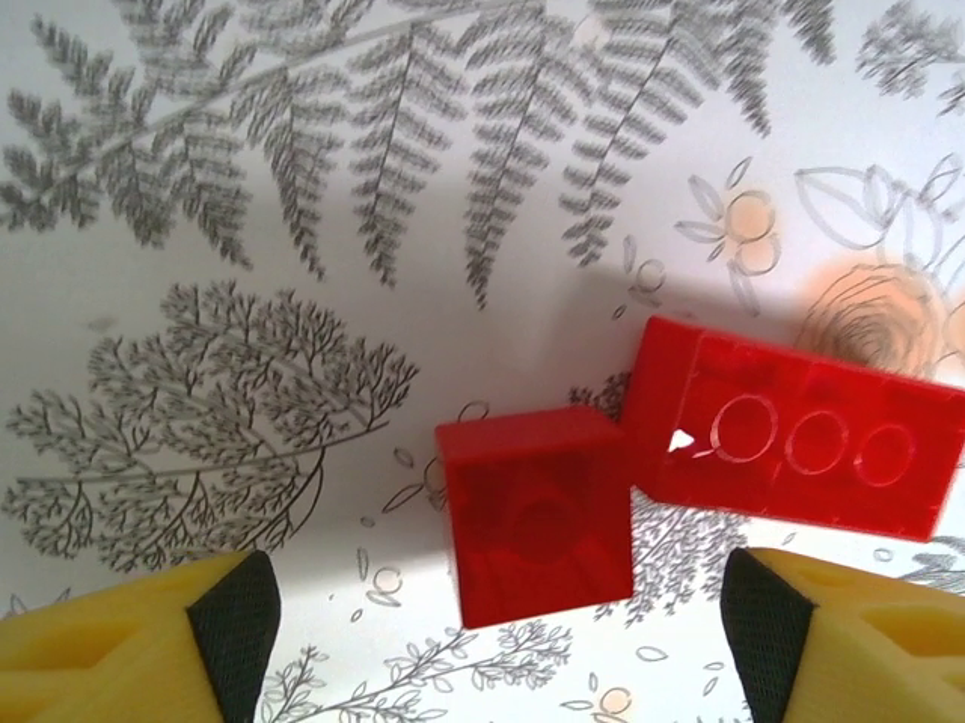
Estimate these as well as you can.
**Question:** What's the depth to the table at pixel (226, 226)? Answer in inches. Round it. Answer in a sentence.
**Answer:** Measured from the camera, the table at pixel (226, 226) is 4 in away.

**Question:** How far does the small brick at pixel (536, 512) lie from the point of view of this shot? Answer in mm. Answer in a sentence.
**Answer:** The small brick at pixel (536, 512) lies at roughly 101 mm from the camera.

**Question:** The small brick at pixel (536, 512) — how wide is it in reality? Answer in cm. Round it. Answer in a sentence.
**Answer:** To fit around the small brick at pixel (536, 512), the fingers should spread 3 cm.

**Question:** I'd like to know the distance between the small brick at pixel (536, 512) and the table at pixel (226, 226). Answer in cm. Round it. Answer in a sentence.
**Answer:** The 3D distance between the small brick at pixel (536, 512) and the table at pixel (226, 226) comes to 7 cm.

